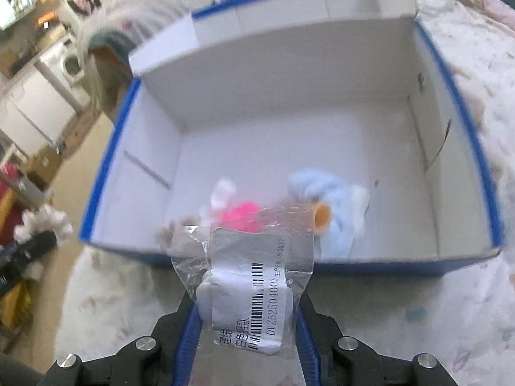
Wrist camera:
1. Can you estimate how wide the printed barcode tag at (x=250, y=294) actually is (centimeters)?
3.3 cm
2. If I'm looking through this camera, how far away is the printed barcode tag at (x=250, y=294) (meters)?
0.105 m
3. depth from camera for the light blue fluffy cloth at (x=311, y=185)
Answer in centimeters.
23.6 cm
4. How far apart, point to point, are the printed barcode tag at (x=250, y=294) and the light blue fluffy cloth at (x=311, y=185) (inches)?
6.1 in
